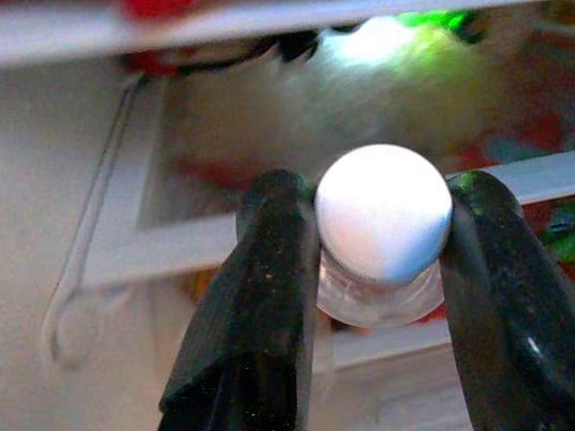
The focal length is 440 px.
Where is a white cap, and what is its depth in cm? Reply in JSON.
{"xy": [382, 201], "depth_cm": 8.9}
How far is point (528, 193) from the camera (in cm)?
30.6
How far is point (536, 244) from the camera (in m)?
0.072
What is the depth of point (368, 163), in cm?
9.1
